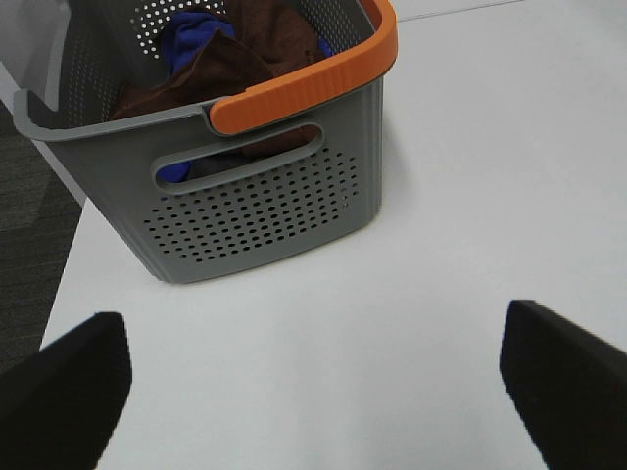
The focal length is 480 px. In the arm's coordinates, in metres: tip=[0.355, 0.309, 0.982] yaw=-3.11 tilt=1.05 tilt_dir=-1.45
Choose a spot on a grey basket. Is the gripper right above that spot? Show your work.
Grey basket: at (256, 210)
Where the gripper would land: below the picture
Offset right in the picture ≈ -0.067 m
Offset up in the picture ≈ 0.190 m
Picture right, in the arm's axes = (cos(yaw), sin(yaw)) = (cos(-3.11), sin(-3.11)) = (-1.000, -0.032)
Picture up, in the arm's axes = (-sin(yaw), cos(yaw)) = (0.032, -1.000)
Move = offset right * picture right + offset up * picture up = -0.067 * (-1.000, -0.032) + 0.190 * (0.032, -1.000) = (0.073, -0.188) m
New position = tip + move = (0.355, 0.309) + (0.073, -0.188) = (0.428, 0.121) m
Length of the move = sqrt(0.073^2 + (-0.188)^2) = 0.202 m
Lined up (within 0.02 m)? 0.202 >= 0.02, so no
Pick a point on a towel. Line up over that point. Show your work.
Towel: at (240, 54)
Where the gripper would land: below the picture
Offset right in the picture ≈ -0.089 m
Offset up in the picture ≈ 0.374 m
Picture right, in the arm's axes = (cos(yaw), sin(yaw)) = (cos(-3.11), sin(-3.11)) = (-1.000, -0.032)
Picture up, in the arm's axes = (-sin(yaw), cos(yaw)) = (0.032, -1.000)
Move = offset right * picture right + offset up * picture up = -0.089 * (-1.000, -0.032) + 0.374 * (0.032, -1.000) = (0.101, -0.371) m
New position = tip + move = (0.355, 0.309) + (0.101, -0.371) = (0.456, -0.062) m
Length of the move = sqrt(0.101^2 + (-0.371)^2) = 0.385 m
Lined up before the move (within 0.02 m)? 0.385 >= 0.02, so no
